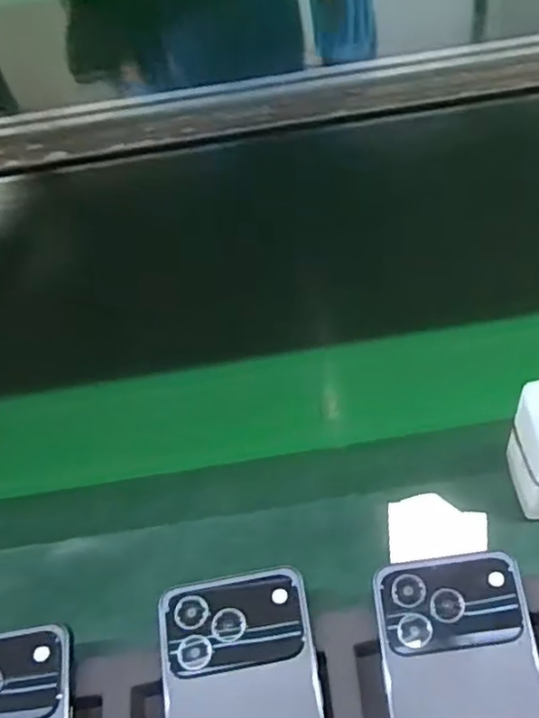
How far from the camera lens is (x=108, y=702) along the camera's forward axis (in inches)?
13.07

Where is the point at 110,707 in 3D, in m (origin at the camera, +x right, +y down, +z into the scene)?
(-0.080, 0.177, 0.330)

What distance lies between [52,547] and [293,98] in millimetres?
524

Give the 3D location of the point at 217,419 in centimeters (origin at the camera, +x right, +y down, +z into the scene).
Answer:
(-4.1, 5.5, 57.7)

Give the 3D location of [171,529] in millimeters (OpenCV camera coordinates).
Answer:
(-61, 111, 431)

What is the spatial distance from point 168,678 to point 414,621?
4.90 inches

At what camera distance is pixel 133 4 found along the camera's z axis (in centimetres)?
154.8

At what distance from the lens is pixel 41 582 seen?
41.9 centimetres

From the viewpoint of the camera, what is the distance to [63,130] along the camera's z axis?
2.665 ft

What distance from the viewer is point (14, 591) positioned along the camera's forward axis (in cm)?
41.6

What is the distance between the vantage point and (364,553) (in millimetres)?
384

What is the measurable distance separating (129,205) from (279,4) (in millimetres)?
999

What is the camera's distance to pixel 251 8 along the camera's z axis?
1565 mm

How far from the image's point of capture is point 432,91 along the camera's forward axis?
0.737m

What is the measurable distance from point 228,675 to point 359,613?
7.4 cm

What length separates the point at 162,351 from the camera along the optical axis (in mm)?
787

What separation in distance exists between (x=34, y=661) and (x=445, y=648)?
0.678ft
